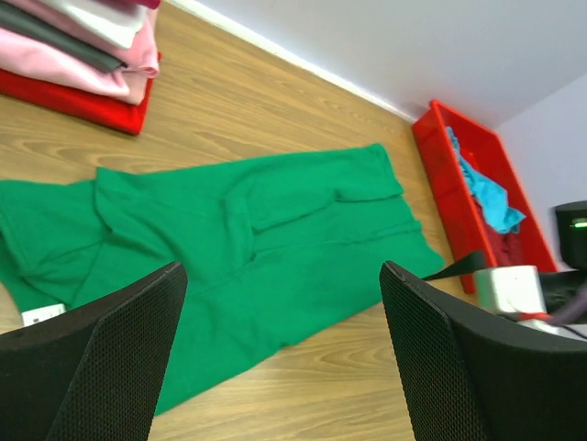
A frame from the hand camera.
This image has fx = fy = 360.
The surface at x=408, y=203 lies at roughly six hundred ninety millimetres from the camera.
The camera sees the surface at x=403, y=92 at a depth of seven hundred ninety-seven millimetres.
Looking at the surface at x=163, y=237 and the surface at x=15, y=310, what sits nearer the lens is the surface at x=15, y=310.
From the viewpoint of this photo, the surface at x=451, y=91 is eight hundred ten millimetres away.
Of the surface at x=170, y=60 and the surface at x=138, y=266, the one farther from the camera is the surface at x=170, y=60.
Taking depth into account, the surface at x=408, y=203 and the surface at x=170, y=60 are four hundred seventy-six millimetres apart.
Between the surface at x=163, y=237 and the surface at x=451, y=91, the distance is seven hundred thirty millimetres.
